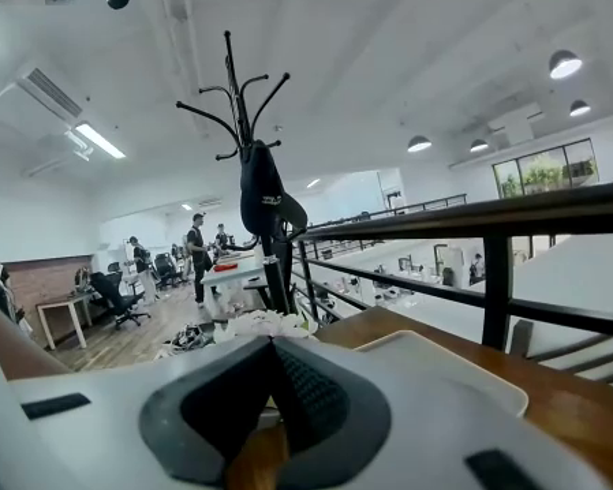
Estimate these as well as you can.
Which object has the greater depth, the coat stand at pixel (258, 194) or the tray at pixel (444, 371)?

The coat stand

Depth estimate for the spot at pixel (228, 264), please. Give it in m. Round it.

2.3m

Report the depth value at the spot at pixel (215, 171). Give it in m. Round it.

3.7m

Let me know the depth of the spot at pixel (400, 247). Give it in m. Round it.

5.0m

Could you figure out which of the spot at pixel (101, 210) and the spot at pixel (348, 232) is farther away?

The spot at pixel (101, 210)

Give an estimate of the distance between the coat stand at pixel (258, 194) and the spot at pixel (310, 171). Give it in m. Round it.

3.8m

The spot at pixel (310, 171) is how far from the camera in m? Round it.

4.1m

